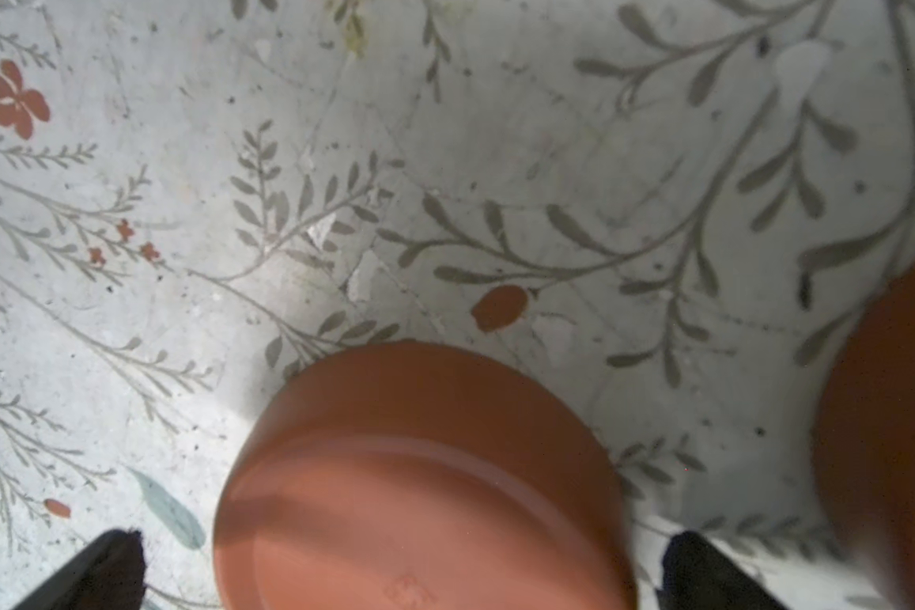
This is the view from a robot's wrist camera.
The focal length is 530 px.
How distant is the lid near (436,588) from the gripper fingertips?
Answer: 0.6 centimeters
